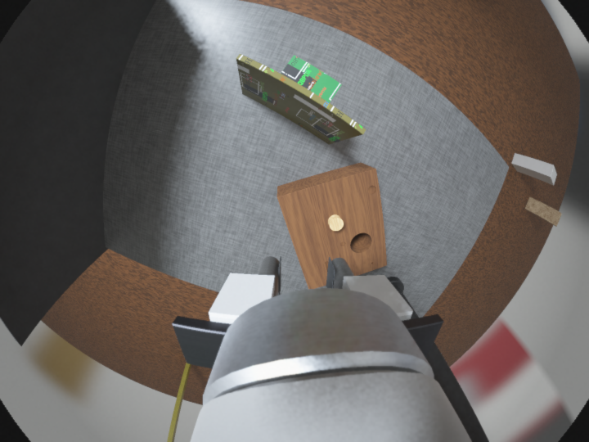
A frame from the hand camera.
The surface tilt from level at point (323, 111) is 78°.
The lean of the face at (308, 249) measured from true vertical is 90°.
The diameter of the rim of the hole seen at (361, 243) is 4 cm.
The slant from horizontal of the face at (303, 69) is 0°.
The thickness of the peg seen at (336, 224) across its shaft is 2 cm.
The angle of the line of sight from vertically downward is 24°.
